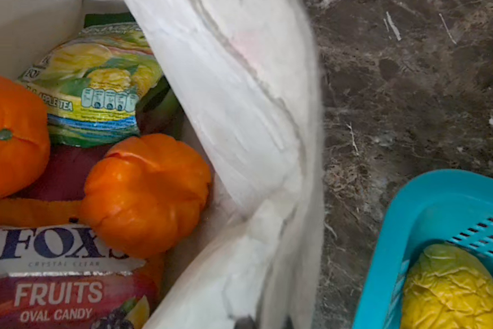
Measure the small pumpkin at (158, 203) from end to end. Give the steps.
Physical size: about 6.0 cm
Edge pixels: (105, 154), (190, 233)
Apparent size = sqrt((190 - 105)^2 + (233 - 154)^2) = 116 px
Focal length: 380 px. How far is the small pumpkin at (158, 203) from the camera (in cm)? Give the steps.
Distance from the camera = focal length * physical size / apparent size = 380 * 6.0 / 116 = 19.7 cm
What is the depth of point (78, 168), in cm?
22.4
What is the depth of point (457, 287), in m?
0.225
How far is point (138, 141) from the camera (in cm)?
20.9
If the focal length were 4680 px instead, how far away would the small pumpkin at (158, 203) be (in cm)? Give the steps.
Distance from the camera = focal length * physical size / apparent size = 4680 * 6.0 / 116 = 242.1 cm
